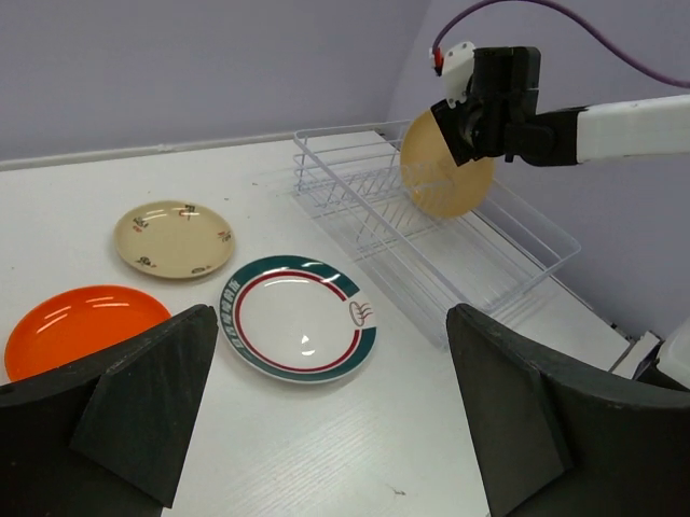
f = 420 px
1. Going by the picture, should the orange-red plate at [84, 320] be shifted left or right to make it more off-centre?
left
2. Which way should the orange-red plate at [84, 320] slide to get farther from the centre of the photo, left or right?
left
